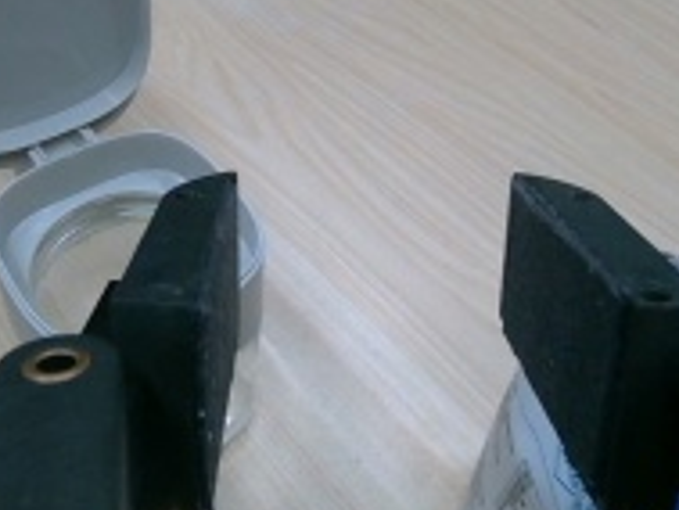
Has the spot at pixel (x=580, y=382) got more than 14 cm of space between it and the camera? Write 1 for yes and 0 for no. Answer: 0
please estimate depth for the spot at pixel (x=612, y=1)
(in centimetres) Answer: 52.1 cm
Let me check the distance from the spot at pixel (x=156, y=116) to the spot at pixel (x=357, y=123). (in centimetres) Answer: 10.7 cm
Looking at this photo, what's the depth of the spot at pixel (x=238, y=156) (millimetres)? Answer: 392 mm
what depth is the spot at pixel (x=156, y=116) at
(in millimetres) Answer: 403 mm
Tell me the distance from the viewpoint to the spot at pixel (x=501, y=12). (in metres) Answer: 0.499 m
